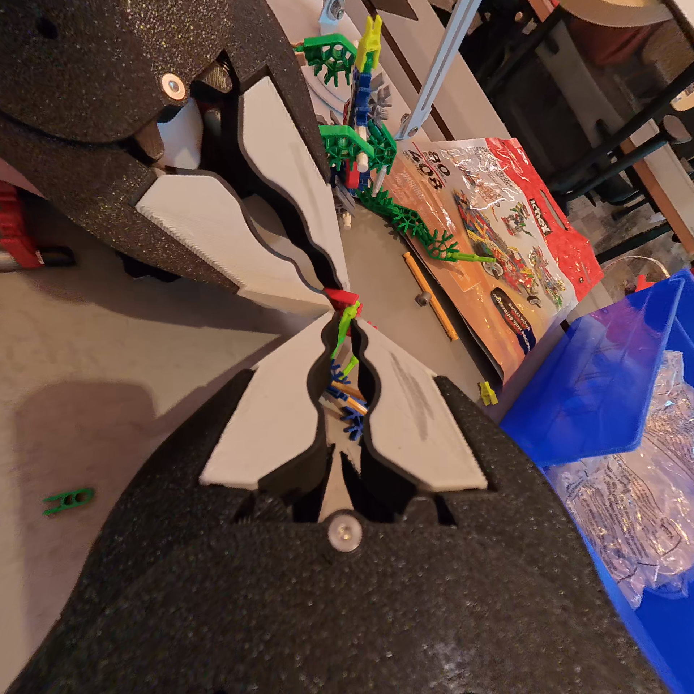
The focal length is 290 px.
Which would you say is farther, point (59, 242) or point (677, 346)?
point (677, 346)

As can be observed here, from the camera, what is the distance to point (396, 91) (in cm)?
32.2

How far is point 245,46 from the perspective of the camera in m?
0.094

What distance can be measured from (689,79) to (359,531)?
1310mm

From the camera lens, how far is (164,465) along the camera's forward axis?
0.066 metres

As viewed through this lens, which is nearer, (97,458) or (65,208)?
(65,208)

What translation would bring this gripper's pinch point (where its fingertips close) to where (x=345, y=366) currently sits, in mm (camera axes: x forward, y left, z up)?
(45, 2, -28)

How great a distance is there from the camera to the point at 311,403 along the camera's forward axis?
0.083m

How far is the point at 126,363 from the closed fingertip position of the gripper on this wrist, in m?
0.111

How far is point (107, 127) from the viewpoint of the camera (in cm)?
7.6

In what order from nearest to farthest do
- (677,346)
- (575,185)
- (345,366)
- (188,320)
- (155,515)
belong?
1. (155,515)
2. (188,320)
3. (345,366)
4. (677,346)
5. (575,185)

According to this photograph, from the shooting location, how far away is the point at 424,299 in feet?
0.789

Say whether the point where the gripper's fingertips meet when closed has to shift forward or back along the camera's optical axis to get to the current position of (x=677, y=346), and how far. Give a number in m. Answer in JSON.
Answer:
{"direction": "forward", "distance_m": 0.158}

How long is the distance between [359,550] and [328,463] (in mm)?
126

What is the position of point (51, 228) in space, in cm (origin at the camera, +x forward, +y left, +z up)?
(14.4, 14.5, 5.8)

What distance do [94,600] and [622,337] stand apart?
1.100 feet

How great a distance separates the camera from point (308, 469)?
0.069 meters

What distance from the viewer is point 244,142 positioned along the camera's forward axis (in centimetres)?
10.1

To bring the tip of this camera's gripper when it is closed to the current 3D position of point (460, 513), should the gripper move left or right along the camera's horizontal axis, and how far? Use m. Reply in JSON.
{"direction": "right", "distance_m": 0.022}

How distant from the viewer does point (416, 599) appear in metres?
0.044

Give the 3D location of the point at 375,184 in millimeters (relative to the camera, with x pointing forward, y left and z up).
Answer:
(225, -22, 126)

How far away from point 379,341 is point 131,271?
136 mm

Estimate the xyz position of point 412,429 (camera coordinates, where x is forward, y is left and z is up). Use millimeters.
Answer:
(76, -17, -22)

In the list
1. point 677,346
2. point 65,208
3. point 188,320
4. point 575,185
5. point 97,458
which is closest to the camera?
point 65,208

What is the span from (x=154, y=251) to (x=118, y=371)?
0.258ft

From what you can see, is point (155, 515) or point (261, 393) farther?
point (261, 393)
